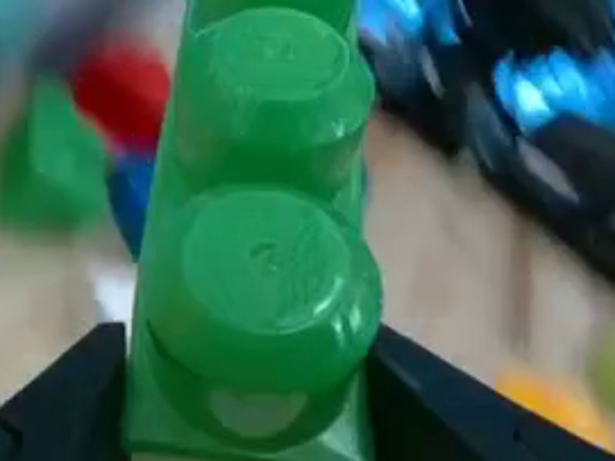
- From where this photo was taken, how far away is the spot at <393, 314>? I need it in centimeters. Round it. Format: JSON
- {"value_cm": 41}
- how far apart the spot at <73, 409> and the spot at <271, 414>
I need it in centimeters. Round it. Format: JSON
- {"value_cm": 2}
- Estimate the camera's range to the spot at <271, 414>. I need it in centimeters. Round it. Format: JSON
- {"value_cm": 8}
- Looking at this photo, is the spot at <23, 96> farther from the camera than the spot at <73, 409>? Format: JSON
- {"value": true}
- How far does the spot at <314, 409> lie from the point of view of this shot? I need it in centimeters. Round it. Format: JSON
- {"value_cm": 8}
